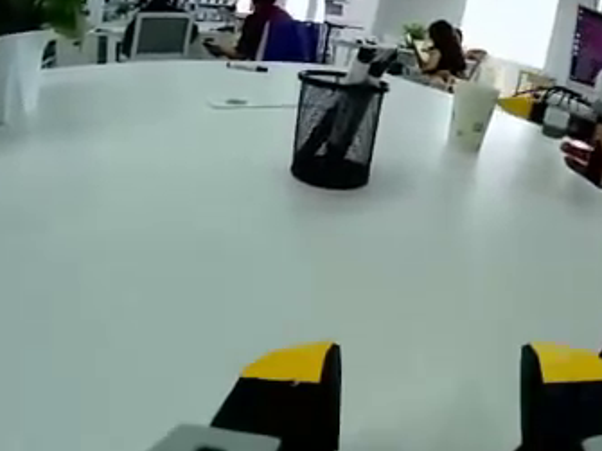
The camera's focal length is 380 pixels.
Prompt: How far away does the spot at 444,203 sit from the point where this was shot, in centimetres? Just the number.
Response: 34.6

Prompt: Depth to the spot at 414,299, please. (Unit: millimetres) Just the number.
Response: 224

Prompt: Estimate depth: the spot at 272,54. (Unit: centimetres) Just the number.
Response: 241.0

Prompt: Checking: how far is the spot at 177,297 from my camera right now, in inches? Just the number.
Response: 8.4

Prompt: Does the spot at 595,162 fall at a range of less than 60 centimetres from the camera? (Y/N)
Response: Y

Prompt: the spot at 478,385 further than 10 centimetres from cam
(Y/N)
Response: Y

